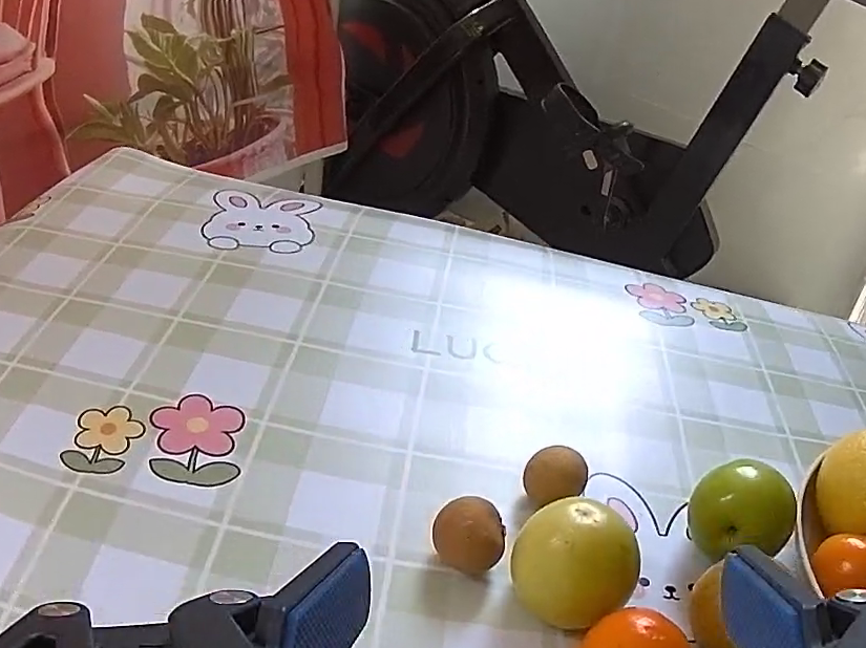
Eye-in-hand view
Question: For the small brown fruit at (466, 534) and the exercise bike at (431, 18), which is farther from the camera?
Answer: exercise bike

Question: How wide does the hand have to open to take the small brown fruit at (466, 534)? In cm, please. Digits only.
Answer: 2.7

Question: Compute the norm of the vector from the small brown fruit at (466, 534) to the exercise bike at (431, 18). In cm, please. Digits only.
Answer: 102.9

